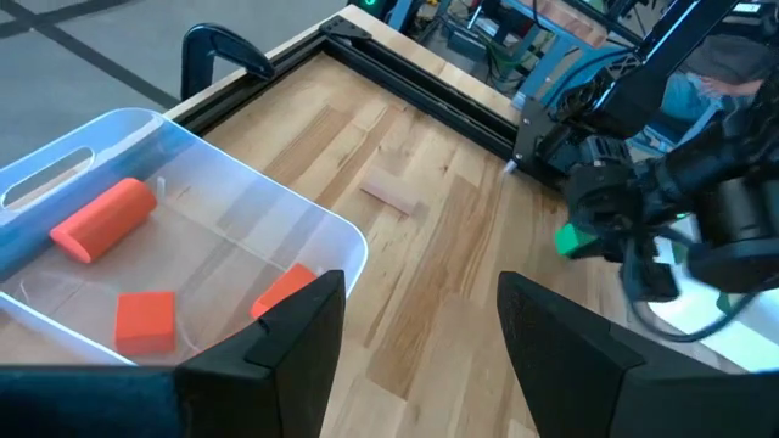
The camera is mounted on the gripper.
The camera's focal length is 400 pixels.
is the cylinder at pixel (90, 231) close enough for the fingertips if they can only reach 20 cm?

no

Along the camera's axes, how far is it from the red block at pixel (144, 335) to the cylinder at pixel (90, 231) in each of left/right, up/down and forward/back? I need it in centimetres.

5.2 cm to the left; 6.1 cm up; 2.6 cm forward

